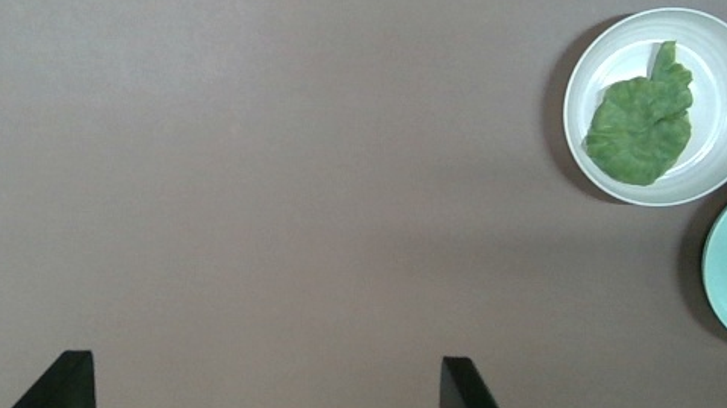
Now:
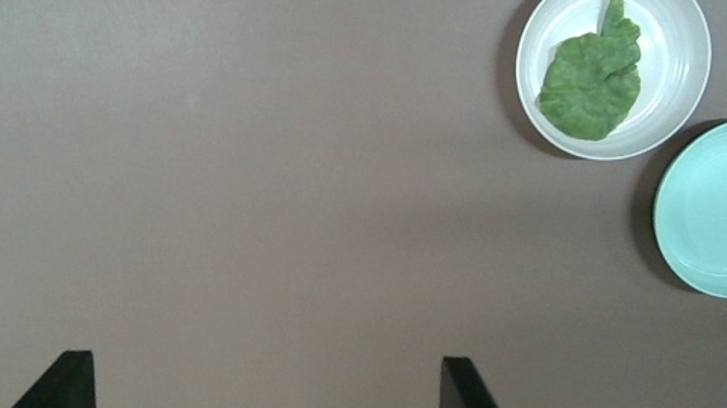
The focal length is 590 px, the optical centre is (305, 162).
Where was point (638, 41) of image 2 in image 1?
[689, 87]
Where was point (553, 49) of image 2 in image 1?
[601, 91]
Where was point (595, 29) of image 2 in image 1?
[645, 73]
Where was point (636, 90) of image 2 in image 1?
[686, 136]
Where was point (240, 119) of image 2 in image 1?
[283, 150]
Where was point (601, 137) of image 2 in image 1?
[649, 182]
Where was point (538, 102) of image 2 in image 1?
[584, 144]
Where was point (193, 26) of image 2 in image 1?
[240, 56]
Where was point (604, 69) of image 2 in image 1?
[654, 113]
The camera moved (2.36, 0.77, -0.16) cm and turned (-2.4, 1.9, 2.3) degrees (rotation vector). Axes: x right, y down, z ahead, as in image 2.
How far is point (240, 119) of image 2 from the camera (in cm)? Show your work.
Match in image 1: (283, 150)
Lens distortion: small
Without the rotation = (283, 150) rotated by (2.4, -1.9, -2.3) degrees = (262, 126)
Parallax in x = 262 - 240 = 22 px
Pixels from centre = 262 - 305 = -43 px
Depth = (focal length × move right - pixels from centre × move ahead) / parallax = (590 × 2.36 - (-43) × (-0.16)) / 22 = (1392.4 - 6.88) / 22 = 1385.52 / 22 = 63.0 cm
